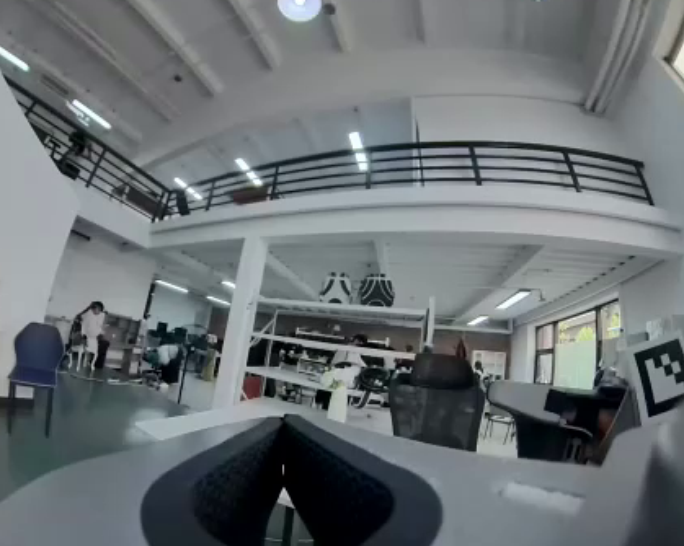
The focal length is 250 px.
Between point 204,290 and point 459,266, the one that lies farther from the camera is point 204,290.
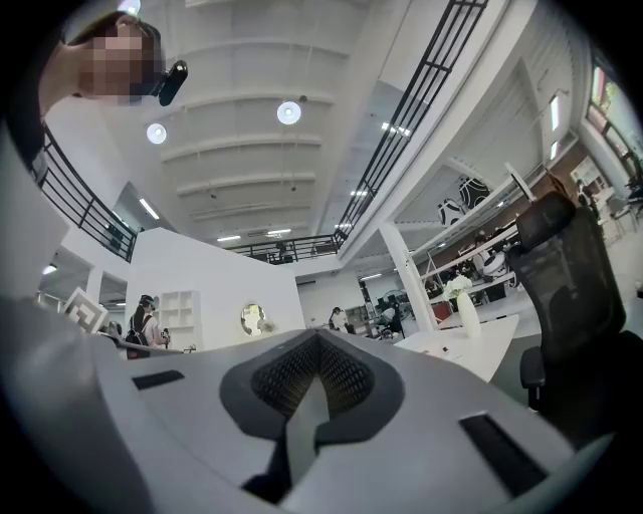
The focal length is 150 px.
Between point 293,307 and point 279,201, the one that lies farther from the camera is point 279,201.
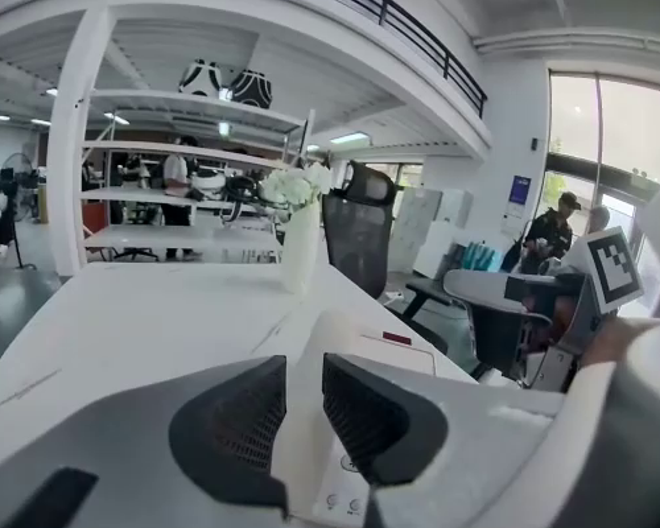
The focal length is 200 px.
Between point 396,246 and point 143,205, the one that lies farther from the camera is point 396,246.
